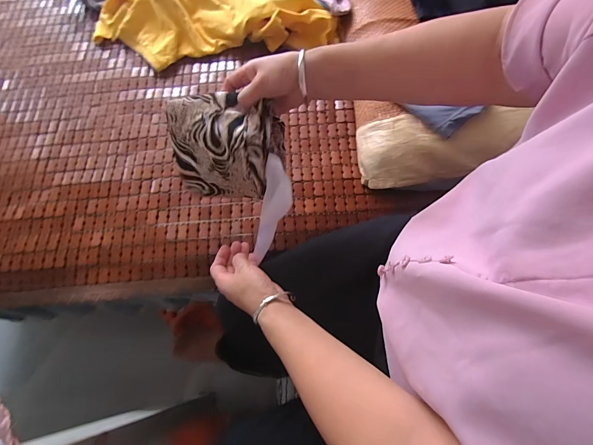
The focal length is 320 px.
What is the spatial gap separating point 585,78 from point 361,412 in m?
0.295

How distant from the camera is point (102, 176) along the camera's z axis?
56.3 cm

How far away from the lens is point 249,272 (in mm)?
399

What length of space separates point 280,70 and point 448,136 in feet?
0.917

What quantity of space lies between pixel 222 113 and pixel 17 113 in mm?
503

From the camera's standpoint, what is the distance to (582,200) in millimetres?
174

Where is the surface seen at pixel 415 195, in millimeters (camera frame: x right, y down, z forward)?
(201, -46, 540)

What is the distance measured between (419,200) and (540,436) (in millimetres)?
412

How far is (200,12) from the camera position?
0.656m

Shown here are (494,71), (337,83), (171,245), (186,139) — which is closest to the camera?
(494,71)

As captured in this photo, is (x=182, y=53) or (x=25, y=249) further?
(x=182, y=53)

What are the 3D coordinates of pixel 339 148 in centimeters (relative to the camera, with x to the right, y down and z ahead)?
(7.8, -13.4, 57.7)

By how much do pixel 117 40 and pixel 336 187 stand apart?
560mm

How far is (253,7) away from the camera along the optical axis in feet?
1.988

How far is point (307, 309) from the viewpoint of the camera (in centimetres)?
43.0

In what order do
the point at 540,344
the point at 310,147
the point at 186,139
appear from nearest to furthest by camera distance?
the point at 540,344
the point at 186,139
the point at 310,147

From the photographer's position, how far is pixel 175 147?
0.440 metres

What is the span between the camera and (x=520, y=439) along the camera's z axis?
0.169 meters

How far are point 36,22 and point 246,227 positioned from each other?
68.9 centimetres

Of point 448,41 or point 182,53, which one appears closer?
point 448,41

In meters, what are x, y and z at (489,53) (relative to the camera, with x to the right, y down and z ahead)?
(0.190, -0.167, 0.315)

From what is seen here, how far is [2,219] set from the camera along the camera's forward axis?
1.740 ft

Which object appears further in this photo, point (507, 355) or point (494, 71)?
point (494, 71)
